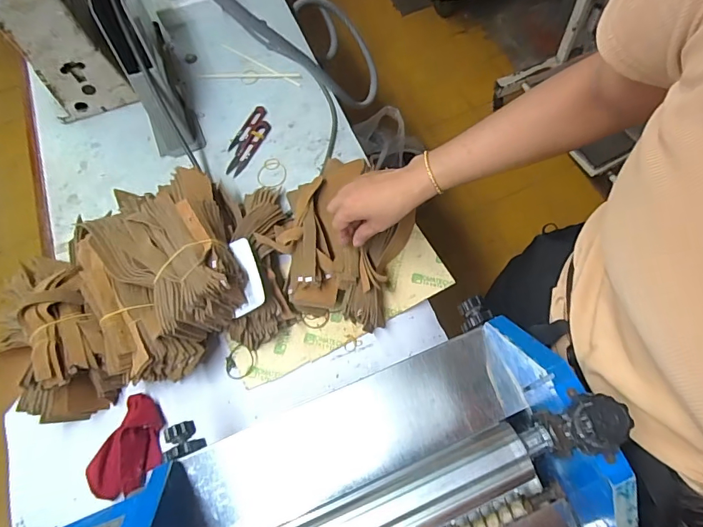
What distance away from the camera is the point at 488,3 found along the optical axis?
1.801 m

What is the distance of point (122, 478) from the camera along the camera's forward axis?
0.534 meters

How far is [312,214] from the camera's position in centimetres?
60.1

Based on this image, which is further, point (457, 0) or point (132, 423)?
point (457, 0)

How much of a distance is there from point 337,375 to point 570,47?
1.525 m

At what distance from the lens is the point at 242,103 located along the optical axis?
0.798m

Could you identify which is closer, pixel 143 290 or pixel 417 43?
pixel 143 290

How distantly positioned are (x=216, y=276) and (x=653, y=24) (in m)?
0.451

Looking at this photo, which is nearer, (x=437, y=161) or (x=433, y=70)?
(x=437, y=161)

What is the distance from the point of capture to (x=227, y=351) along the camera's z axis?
60.8 centimetres

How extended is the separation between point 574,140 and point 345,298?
12.72 inches

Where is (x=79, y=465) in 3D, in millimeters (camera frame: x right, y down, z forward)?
(-340, 255, 578)

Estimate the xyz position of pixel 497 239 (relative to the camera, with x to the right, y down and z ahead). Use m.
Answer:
(0.503, -0.082, 1.487)

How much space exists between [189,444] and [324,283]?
238 millimetres

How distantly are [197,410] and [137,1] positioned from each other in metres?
0.762

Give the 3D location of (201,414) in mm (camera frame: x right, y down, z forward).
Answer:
(-190, 193, 577)

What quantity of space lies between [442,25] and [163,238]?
1.684m

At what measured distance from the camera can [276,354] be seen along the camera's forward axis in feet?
1.970

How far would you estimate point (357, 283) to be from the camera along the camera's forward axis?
0.581 meters

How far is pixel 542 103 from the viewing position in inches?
16.09

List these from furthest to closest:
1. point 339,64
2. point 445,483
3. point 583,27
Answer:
1. point 583,27
2. point 339,64
3. point 445,483

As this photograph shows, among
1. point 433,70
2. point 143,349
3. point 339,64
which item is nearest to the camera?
point 143,349

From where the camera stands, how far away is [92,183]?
748 mm
